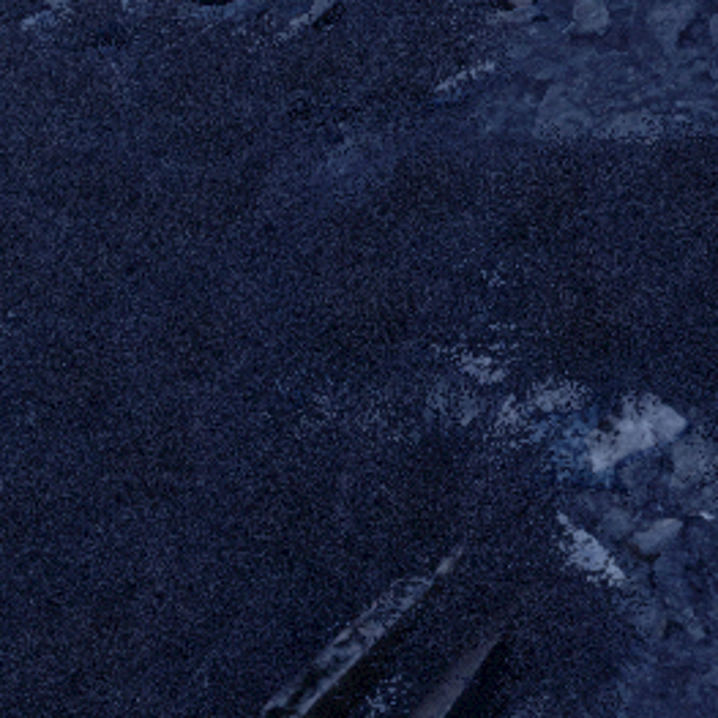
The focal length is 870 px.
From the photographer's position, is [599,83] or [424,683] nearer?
[424,683]

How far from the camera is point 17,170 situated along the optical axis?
6.68 meters

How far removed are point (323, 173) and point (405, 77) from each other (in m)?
0.83

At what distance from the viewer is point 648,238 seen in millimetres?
4249

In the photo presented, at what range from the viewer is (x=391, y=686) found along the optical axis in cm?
319

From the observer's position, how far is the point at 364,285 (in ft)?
14.3

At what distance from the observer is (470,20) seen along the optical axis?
613cm

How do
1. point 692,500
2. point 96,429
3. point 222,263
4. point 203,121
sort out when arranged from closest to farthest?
point 692,500, point 96,429, point 222,263, point 203,121

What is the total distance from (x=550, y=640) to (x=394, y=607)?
0.57 m

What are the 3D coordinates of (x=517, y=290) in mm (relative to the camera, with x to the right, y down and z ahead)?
(721, -336, 4034)

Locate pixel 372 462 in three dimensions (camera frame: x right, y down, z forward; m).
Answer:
(0.05, 0.41, 3.68)

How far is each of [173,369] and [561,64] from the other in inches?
127

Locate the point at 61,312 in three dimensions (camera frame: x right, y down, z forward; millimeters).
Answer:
(-1776, -299, 5131)

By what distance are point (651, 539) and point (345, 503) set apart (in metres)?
1.19

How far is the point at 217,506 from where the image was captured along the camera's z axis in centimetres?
394

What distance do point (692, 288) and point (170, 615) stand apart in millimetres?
2581

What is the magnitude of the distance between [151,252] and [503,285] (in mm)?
2091

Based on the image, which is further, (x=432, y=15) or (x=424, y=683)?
(x=432, y=15)

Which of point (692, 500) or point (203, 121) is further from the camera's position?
point (203, 121)

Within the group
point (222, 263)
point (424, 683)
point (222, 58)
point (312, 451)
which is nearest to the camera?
point (424, 683)

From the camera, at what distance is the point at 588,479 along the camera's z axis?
146 inches

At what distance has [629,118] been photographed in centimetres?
502

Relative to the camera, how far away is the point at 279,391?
4.40 meters
